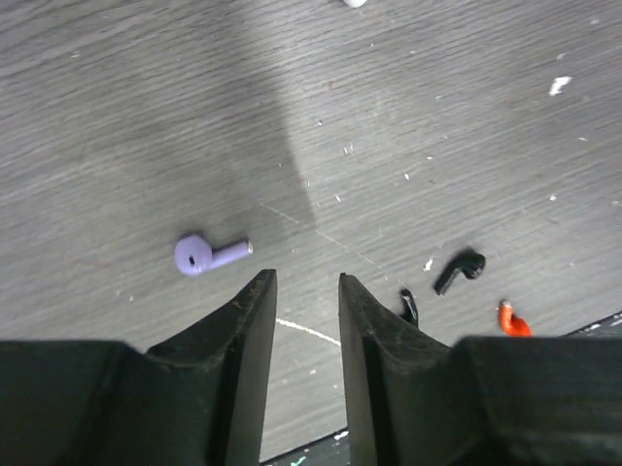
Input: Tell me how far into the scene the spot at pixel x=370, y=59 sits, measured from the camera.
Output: Roughly 14.9 cm.
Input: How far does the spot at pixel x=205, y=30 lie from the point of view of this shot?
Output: Maybe 13.0 cm.
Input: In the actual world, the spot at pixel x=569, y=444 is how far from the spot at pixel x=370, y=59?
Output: Close to 14.6 cm.
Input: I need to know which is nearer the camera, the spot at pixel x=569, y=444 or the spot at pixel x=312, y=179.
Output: Pretty sure it's the spot at pixel x=569, y=444.
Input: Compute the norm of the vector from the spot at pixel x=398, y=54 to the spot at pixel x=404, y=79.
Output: About 1.0 cm.
